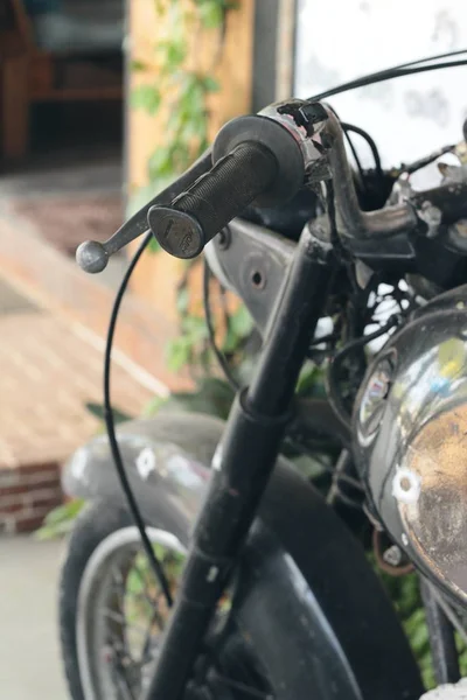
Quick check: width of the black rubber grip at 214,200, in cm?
4 cm.
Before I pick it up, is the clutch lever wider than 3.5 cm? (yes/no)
No.
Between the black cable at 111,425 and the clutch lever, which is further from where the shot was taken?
The black cable.
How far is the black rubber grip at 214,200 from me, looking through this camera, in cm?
146 cm.
